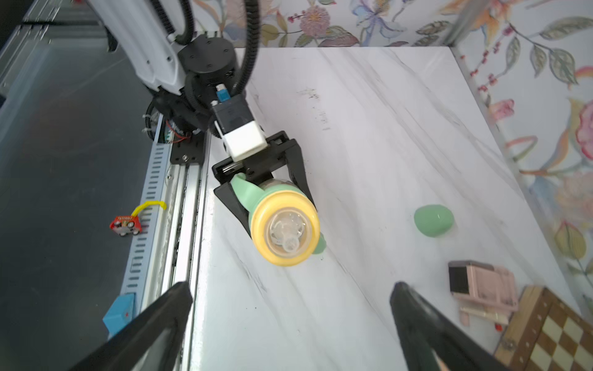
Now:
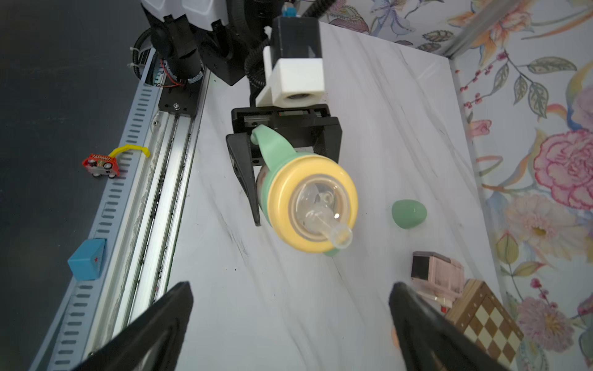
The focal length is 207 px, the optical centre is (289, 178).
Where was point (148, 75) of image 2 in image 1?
[160, 135]
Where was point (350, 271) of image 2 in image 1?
[377, 294]
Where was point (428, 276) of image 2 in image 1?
[469, 289]
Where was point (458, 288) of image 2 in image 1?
[510, 299]
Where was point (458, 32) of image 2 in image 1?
[454, 19]
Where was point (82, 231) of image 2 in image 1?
[115, 288]
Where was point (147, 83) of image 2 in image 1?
[160, 142]
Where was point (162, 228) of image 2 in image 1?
[183, 275]
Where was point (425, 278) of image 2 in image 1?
[466, 292]
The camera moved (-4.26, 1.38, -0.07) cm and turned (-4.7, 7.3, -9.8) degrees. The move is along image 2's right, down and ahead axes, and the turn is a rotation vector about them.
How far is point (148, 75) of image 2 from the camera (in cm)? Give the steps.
Match in image 1: (160, 135)
Lens distortion: small, but non-square pixels can throw off triangulation
Depth by eye ≈ 43.1 cm
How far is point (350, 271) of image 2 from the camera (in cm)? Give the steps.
Match in image 1: (377, 294)
Lens distortion: small, but non-square pixels can throw off triangulation
Depth by eye ≈ 41.0 cm
